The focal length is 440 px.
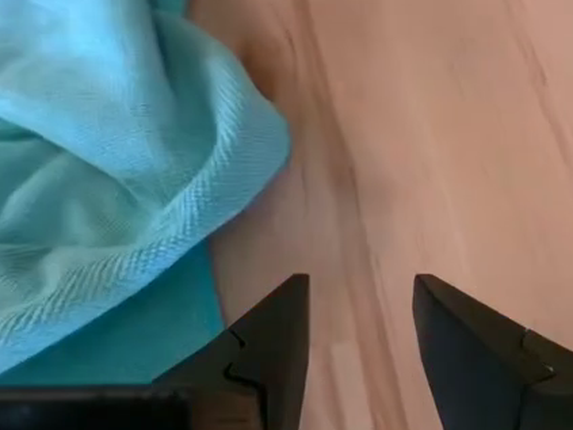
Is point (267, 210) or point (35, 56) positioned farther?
point (35, 56)

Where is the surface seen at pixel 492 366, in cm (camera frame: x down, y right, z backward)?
(2.3, 3.2, -6.4)

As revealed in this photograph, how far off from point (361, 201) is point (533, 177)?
64 millimetres

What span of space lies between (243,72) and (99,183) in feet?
0.243

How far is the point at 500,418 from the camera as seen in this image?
0.204 ft

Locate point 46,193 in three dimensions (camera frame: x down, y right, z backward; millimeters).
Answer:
(-9, -96, -185)

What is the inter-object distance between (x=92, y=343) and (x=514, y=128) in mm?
176

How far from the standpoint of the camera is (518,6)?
0.175m

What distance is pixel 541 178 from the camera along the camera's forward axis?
0.151 metres

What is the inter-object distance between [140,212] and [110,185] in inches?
0.76

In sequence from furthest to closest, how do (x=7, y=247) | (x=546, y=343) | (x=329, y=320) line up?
(x=7, y=247), (x=329, y=320), (x=546, y=343)

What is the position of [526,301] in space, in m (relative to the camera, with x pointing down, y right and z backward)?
(0.029, 0.081, -0.140)

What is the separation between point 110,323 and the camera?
0.166 meters

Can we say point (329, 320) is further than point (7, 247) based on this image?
No

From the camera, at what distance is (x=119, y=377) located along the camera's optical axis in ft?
0.523

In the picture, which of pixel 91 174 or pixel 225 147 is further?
pixel 91 174

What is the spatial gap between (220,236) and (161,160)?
3.7cm

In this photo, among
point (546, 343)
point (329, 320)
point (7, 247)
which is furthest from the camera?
point (7, 247)

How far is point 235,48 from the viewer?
194 millimetres

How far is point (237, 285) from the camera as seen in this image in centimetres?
16.0

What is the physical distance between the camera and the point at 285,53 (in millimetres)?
189

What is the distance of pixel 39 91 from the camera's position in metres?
0.188

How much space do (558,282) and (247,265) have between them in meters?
0.109
